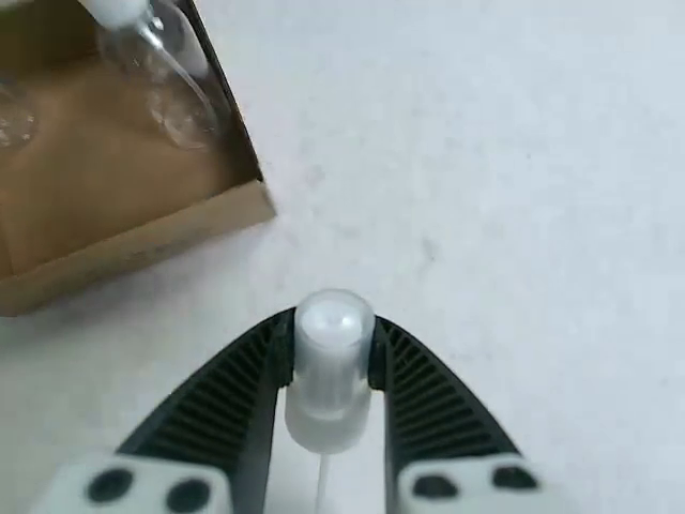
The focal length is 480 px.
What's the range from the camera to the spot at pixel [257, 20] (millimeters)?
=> About 299 millimeters.
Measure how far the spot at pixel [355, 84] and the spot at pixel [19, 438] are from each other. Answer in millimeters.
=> Around 270 millimeters.
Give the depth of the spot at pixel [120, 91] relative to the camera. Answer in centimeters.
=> Close to 28.5 centimeters.
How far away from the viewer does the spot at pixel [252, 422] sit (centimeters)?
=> About 9.1 centimeters from the camera.
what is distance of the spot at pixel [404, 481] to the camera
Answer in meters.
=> 0.074 meters.
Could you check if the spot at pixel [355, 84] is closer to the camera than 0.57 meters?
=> yes
